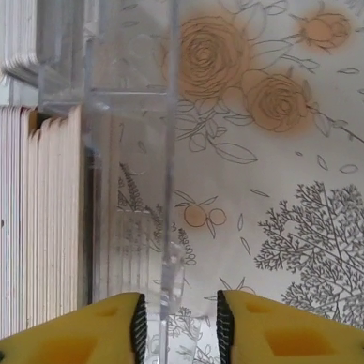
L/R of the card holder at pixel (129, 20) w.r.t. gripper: left
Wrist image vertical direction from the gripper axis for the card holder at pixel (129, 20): up
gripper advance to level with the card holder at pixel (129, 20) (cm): 13
